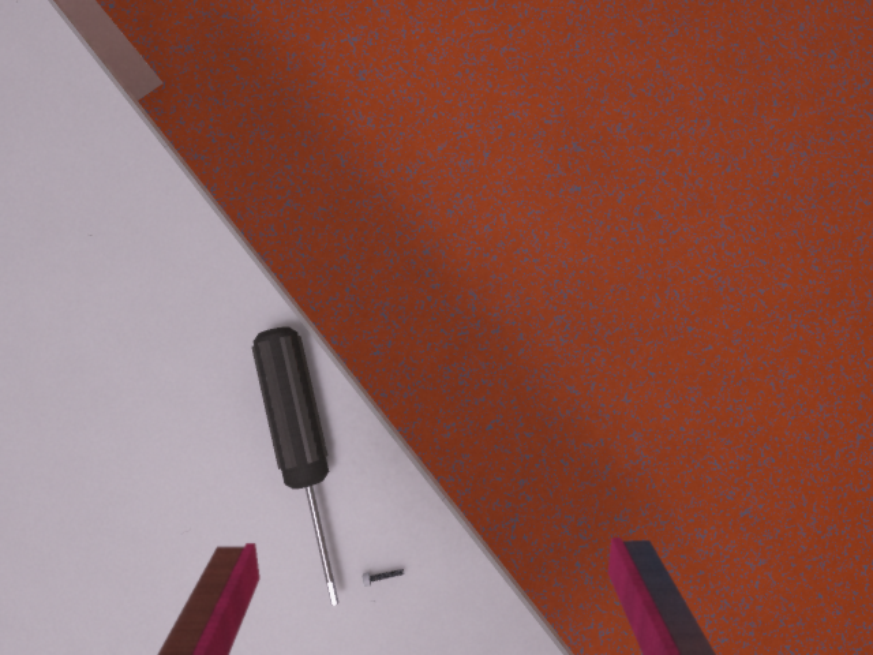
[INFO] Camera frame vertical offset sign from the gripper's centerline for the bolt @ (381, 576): down
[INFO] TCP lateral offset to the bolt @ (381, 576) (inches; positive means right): -0.9
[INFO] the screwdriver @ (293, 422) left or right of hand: left
